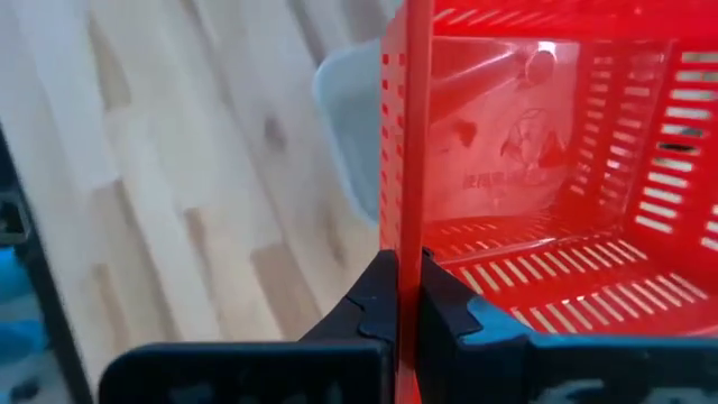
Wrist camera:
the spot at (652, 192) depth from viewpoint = 24.4 centimetres
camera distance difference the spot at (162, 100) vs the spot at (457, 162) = 13.7 centimetres
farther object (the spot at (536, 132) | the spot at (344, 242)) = the spot at (344, 242)
